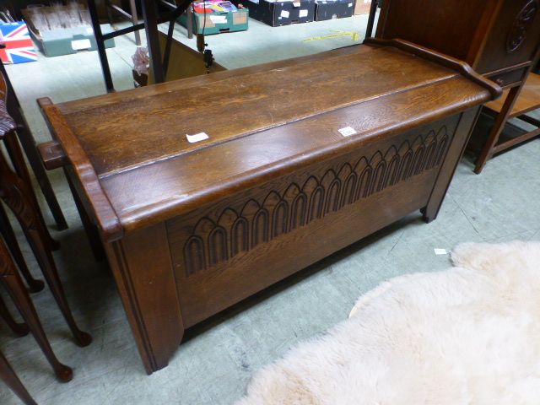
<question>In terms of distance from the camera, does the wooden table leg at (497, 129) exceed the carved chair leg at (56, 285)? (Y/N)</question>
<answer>Y</answer>
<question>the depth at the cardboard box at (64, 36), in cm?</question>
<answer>283.7</answer>
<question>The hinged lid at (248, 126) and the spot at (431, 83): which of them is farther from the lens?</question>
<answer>spot at (431, 83)</answer>
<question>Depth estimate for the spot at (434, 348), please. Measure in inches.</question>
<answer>49.5</answer>
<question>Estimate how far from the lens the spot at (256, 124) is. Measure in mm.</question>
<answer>1132</answer>
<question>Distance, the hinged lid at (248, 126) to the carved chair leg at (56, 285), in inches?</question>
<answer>21.0</answer>
